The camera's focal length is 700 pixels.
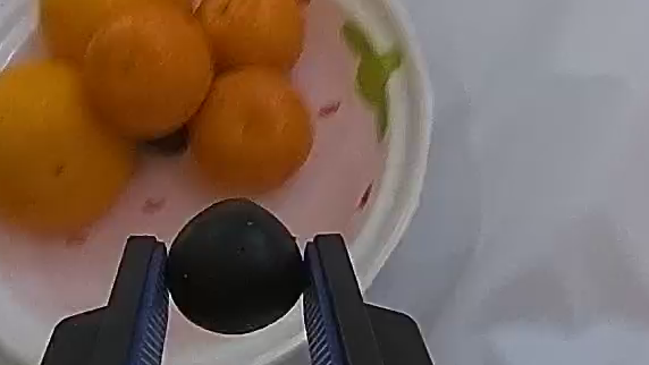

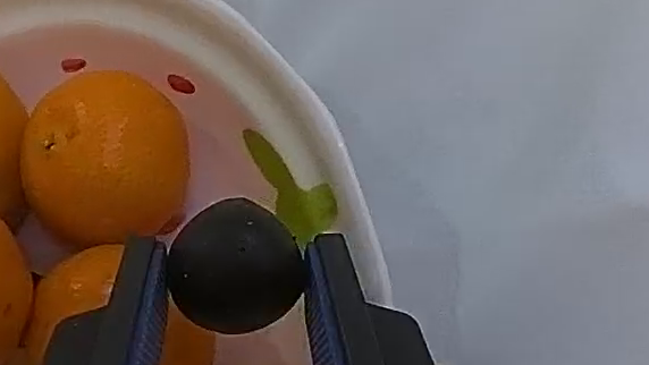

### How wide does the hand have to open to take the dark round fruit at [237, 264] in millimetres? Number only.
24

